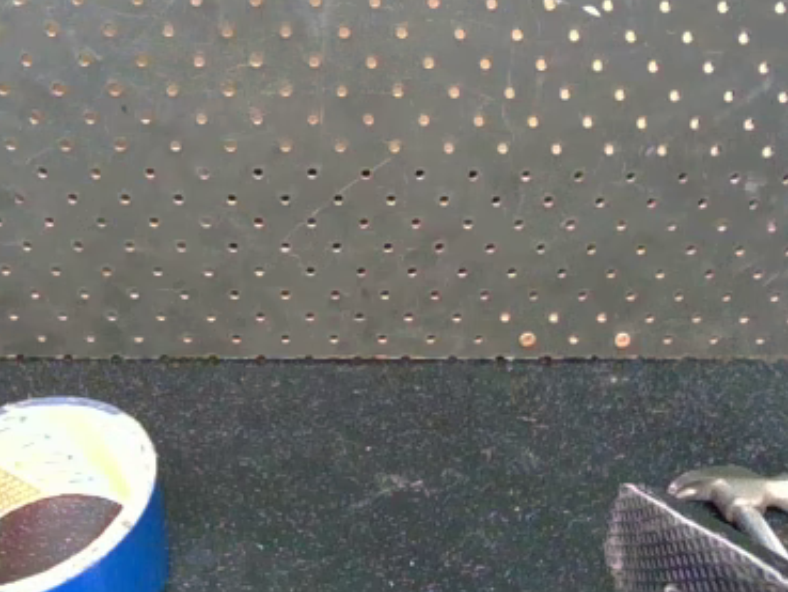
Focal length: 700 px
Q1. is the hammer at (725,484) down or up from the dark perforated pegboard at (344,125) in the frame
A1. down

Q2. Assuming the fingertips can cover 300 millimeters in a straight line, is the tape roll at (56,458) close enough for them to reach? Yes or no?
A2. yes

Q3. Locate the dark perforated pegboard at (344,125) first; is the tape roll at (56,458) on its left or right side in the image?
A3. left

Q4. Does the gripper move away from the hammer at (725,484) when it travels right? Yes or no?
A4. no

